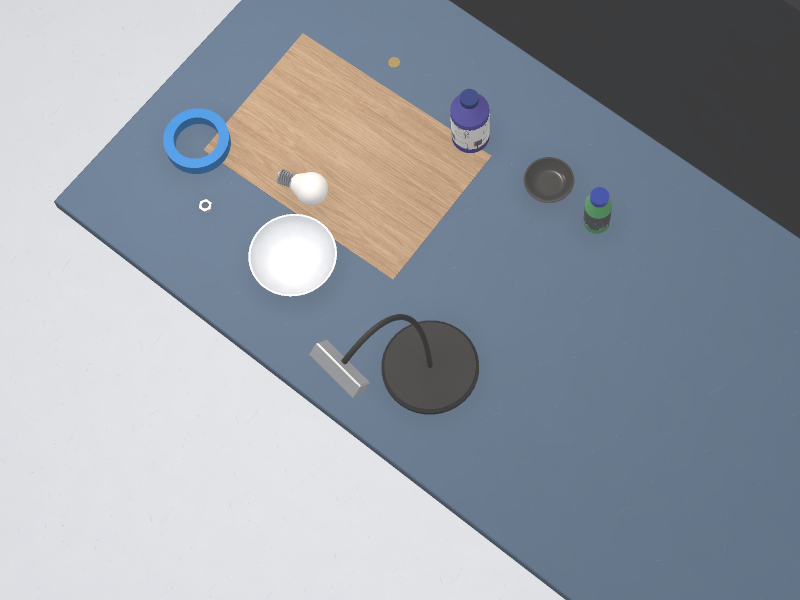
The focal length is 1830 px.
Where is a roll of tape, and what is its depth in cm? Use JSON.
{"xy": [190, 120], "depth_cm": 306.0}
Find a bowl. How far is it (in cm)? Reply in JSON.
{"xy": [292, 255], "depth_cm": 297.9}
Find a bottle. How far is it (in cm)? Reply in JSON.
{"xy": [597, 211], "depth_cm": 289.6}
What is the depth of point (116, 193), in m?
3.039
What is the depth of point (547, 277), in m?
2.947
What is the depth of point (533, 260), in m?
2.959
